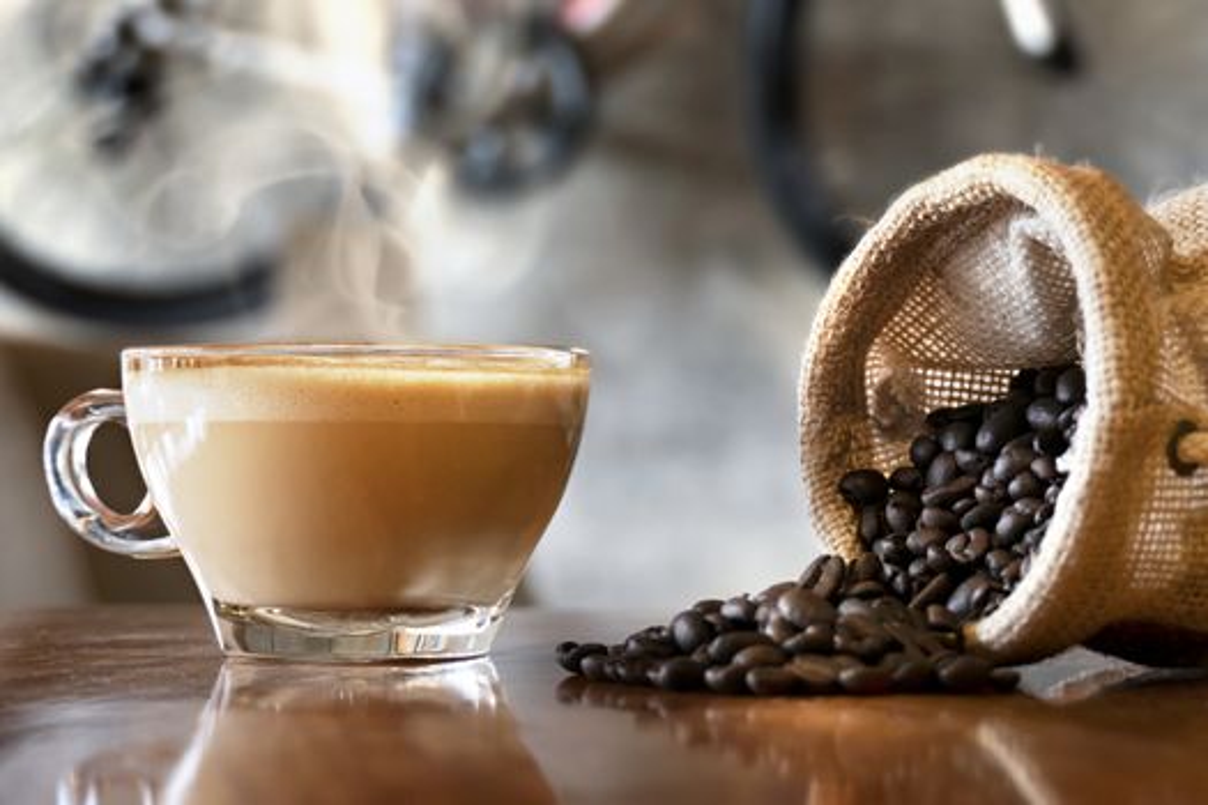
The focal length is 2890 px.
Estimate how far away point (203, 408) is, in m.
0.597
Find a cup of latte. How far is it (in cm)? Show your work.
Position in the image: (334, 488)
Edge pixels: (49, 479), (560, 493)
Size in the image = sqrt((560 - 49)^2 + (493 - 479)^2) = 511 px
Real size ≈ 10.5 cm
Distance from the camera = focal length * real size / size in the image = 2890 * 10.5 / 511 = 59.4 cm
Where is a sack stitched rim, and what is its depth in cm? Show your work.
Position in the image: (1107, 357)
Edge pixels: (974, 642), (1011, 155)
Size in the image = sqrt((1011 - 974)^2 + (642 - 155)^2) = 488 px
Real size ≈ 9.9 cm
Distance from the camera = focal length * real size / size in the image = 2890 * 9.9 / 488 = 58.6 cm
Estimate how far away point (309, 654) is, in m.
0.592
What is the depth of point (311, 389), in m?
0.585
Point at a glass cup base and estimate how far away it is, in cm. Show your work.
Position in the image: (355, 633)
Edge pixels: (217, 633), (498, 629)
Size in the image = sqrt((498 - 217)^2 + (633 - 629)^2) = 281 px
Real size ≈ 5.8 cm
Distance from the camera = focal length * real size / size in the image = 2890 * 5.8 / 281 = 59.7 cm
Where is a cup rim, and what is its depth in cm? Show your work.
Position in the image: (362, 355)
Edge pixels: (123, 355), (587, 355)
Size in the image = 587 - 123 = 464 px
Real size ≈ 9.6 cm
Distance from the camera = focal length * real size / size in the image = 2890 * 9.6 / 464 = 59.8 cm
